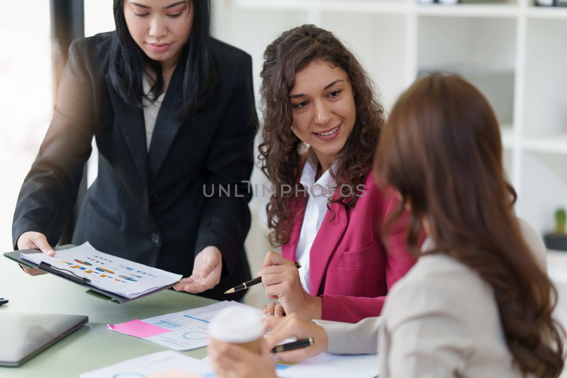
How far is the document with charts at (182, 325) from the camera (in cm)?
240.1
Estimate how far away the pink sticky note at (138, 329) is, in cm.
238.5
